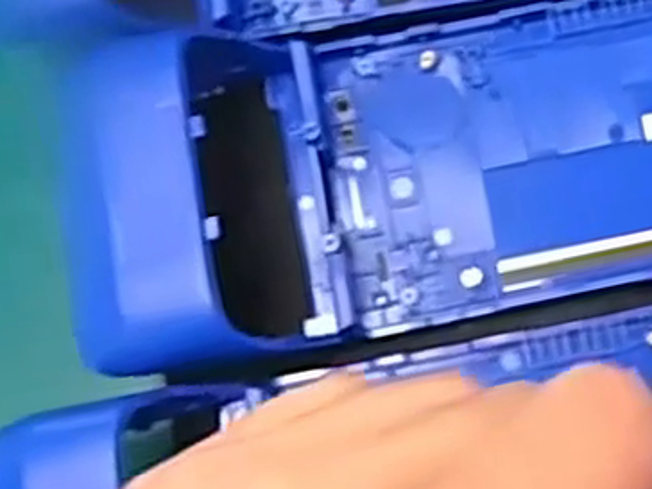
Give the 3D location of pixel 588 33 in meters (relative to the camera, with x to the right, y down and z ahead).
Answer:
(0.072, -0.058, 0.315)

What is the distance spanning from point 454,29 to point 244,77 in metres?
0.060

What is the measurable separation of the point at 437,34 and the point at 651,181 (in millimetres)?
71

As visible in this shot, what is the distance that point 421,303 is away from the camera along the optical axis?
30.8 cm

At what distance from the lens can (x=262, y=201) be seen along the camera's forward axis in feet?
1.086

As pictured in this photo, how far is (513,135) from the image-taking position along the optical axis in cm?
31.6

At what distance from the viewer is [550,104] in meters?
0.315

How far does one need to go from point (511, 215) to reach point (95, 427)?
0.383ft

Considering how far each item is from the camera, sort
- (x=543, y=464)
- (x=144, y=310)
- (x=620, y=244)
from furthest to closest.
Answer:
(x=620, y=244) → (x=144, y=310) → (x=543, y=464)

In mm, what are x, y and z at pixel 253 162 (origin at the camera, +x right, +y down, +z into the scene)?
(-20, -23, 332)

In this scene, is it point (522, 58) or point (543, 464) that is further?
point (522, 58)

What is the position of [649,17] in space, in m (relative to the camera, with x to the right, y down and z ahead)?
(0.089, -0.063, 0.313)

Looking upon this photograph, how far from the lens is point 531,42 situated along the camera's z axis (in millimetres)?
317

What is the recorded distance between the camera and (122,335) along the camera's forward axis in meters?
0.276

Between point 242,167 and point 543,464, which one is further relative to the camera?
point 242,167

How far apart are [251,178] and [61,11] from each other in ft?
0.228

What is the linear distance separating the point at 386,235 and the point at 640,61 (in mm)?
85

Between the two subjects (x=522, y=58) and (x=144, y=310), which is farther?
(x=522, y=58)

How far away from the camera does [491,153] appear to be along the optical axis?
315 millimetres

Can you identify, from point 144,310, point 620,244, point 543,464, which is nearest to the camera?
point 543,464

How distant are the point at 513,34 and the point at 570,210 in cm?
5.1

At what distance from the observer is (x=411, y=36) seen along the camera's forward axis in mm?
321

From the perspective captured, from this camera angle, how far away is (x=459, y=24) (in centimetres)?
32.0
